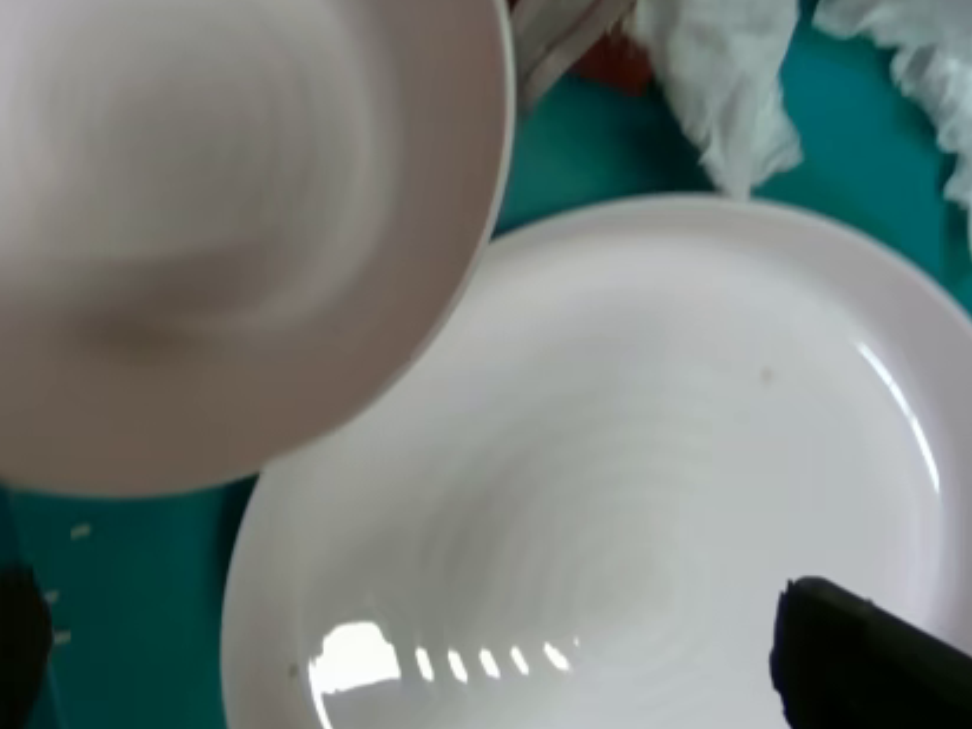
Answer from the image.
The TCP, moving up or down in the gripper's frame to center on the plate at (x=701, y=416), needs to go 2.4 centimetres down.
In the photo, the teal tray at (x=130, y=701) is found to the left of the gripper.
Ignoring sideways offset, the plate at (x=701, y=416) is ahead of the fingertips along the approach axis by 8.3 centimetres.
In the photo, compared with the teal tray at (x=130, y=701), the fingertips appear higher.
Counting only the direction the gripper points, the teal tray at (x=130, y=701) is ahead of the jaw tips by 5.0 centimetres.
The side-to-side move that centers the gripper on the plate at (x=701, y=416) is 6.9 centimetres to the right.
